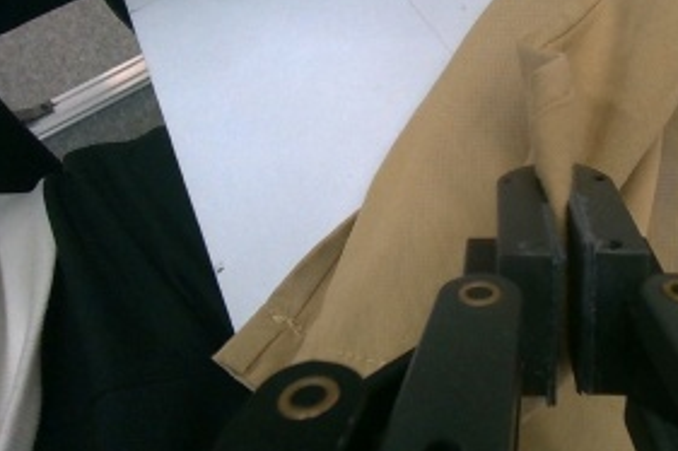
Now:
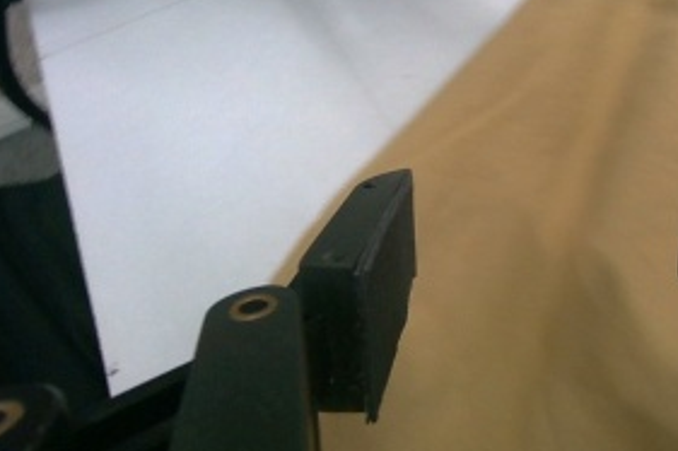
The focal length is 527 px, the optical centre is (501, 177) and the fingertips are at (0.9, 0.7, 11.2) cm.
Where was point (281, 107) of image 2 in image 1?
[349, 41]
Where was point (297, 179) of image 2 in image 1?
[370, 102]
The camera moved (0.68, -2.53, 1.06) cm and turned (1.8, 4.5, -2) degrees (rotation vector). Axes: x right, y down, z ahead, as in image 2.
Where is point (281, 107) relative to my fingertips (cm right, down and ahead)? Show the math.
Match in image 1: (349, 41)
Lens distortion: small
With the camera's turn undone = (349, 41) rotated by (-1.8, -4.5, 2) degrees = (309, 49)
Shift in y = 49 - 107 = -58 px
Pixels from centre = 49 - 177 = -128 px
Depth = (focal length * move down - pixels from centre * move ahead) / shift = (527 * (-2.53) - (-128) * 1.06) / (-58) = (-1333.31 - (-135.68)) / (-58) = -1197.63 / (-58) = 20.6 cm
Right of the camera = (x - centre x) * depth / focal length = (281 - 501) * 20.6 / 527 = -8.6 cm
Down from the camera = (y - centre y) * depth / focal length = (107 - 177) * 20.6 / 527 = -2.7 cm
From the fingertips = (right, down, depth) - fingertips = (-8.6, -2.7, 20.6) - (0.9, 0.7, 11.2) = (-9.5, -3.4, 9.4) cm
If I closed now, would that point be between the fingertips? no
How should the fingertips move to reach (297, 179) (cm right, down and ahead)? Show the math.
Match in image 1: (370, 102)
Lens distortion: small
With the camera's turn undone = (370, 102) rotated by (-1.8, -4.5, 2) degrees = (328, 112)
Shift in y = 112 - 179 = -67 px
Pixels from centre = 112 - 177 = -65 px
Depth = (focal length * move down - pixels from centre * move ahead) / shift = (527 * (-2.53) - (-65) * 1.06) / (-67) = (-1333.31 - (-68.9)) / (-67) = -1264.41 / (-67) = 18.9 cm
Right of the camera = (x - centre x) * depth / focal length = (297 - 501) * 18.9 / 527 = -7.3 cm
Down from the camera = (y - centre y) * depth / focal length = (179 - 177) * 18.9 / 527 = 0.1 cm
From the fingertips = (right, down, depth) - fingertips = (-7.3, 0.1, 18.9) - (0.9, 0.7, 11.2) = (-8.2, -0.6, 7.7) cm
If I closed now, would that point be between the fingertips? no
